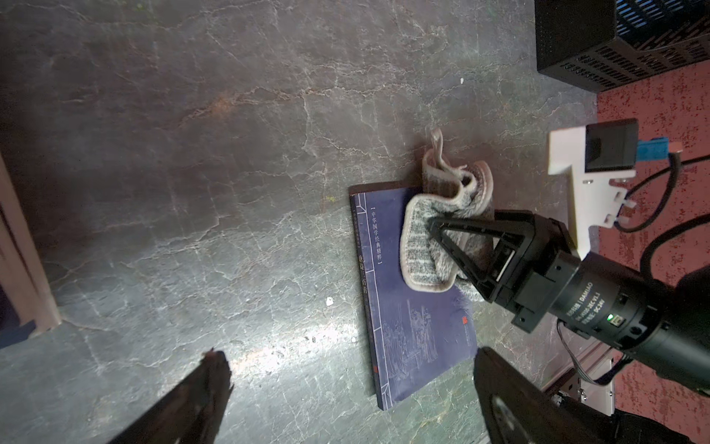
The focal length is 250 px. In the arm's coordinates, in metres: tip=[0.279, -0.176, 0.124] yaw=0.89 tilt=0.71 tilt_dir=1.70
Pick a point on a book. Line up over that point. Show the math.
Book: at (420, 326)
Going straight down, the gripper lands at: (276, 293)
Offset right in the image ~ 0.142 m
Offset up in the image ~ -0.047 m
Image right, in the arm's axes = (cos(yaw), sin(yaw)) = (cos(0.89), sin(0.89)) = (0.629, 0.777)
Image up, in the arm's axes = (-sin(yaw), cos(yaw)) = (-0.777, 0.629)
Move = offset right * image right + offset up * image up = 0.142 * (0.629, 0.777) + (-0.047) * (-0.777, 0.629) = (0.126, 0.081) m
Target = tip + move = (0.279, -0.176) + (0.126, 0.081) = (0.405, -0.095) m
Length of the move = sqrt(0.126**2 + 0.081**2) = 0.150 m
Lined up already (within 0.02 m)? 0.150 >= 0.02, so no
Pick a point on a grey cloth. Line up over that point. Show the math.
Grey cloth: at (457, 190)
Going straight down, the gripper lands at: (276, 293)
Offset right in the image ~ 0.137 m
Offset up in the image ~ 0.077 m
Image right, in the arm's axes = (cos(yaw), sin(yaw)) = (cos(0.89), sin(0.89)) = (0.629, 0.777)
Image up, in the arm's axes = (-sin(yaw), cos(yaw)) = (-0.777, 0.629)
Move = offset right * image right + offset up * image up = 0.137 * (0.629, 0.777) + 0.077 * (-0.777, 0.629) = (0.026, 0.155) m
Target = tip + move = (0.279, -0.176) + (0.026, 0.155) = (0.305, -0.021) m
Length of the move = sqrt(0.026**2 + 0.155**2) = 0.157 m
Lined up already (within 0.02 m)? 0.157 >= 0.02, so no
